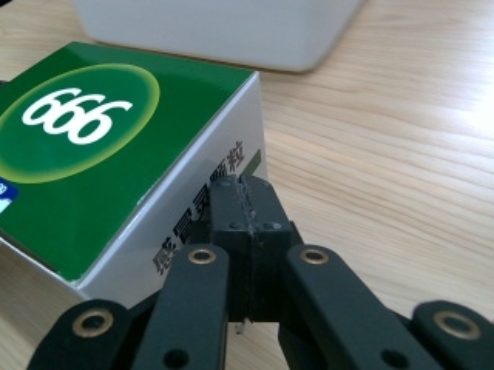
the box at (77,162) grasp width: 68 millimeters
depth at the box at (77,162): 82 millimeters
